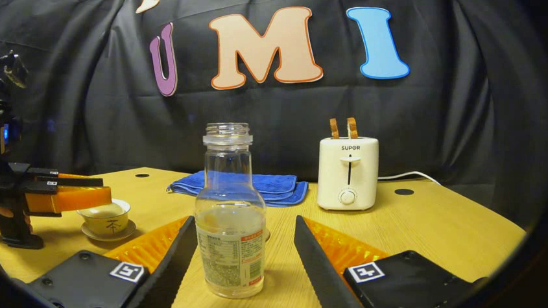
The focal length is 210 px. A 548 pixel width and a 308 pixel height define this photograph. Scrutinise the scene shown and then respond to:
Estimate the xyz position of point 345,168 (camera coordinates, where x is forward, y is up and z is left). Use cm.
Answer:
(38.7, -3.4, -14.0)

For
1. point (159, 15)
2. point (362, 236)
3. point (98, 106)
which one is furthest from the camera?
point (98, 106)

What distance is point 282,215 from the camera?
41.8 centimetres

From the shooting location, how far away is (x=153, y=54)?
0.764 metres

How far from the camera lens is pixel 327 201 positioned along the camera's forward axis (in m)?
0.416

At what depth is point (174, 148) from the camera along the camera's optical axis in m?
0.789

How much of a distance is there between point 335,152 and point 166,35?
85.4 centimetres

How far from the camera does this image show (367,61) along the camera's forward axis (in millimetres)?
523

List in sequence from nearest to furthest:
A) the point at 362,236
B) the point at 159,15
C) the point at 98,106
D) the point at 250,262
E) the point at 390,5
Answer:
the point at 250,262, the point at 362,236, the point at 390,5, the point at 159,15, the point at 98,106

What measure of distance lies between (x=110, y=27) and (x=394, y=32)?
159.3 cm

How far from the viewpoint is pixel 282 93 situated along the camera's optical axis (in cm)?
61.4

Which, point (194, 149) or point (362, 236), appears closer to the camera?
point (362, 236)

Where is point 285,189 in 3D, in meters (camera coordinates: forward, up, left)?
(0.515, -0.102, -0.030)

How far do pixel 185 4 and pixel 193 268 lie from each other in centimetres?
109.8

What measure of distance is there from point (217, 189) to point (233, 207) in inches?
0.83

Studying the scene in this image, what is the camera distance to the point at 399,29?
468mm

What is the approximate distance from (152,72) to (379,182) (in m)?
1.050

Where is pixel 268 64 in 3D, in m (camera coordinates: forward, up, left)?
(0.602, 0.319, 0.013)

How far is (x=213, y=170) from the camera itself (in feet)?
0.509

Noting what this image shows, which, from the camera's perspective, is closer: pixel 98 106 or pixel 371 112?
pixel 371 112

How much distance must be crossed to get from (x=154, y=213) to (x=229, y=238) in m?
0.328

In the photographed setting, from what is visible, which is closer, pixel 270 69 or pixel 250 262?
pixel 250 262

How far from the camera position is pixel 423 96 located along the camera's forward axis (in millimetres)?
496
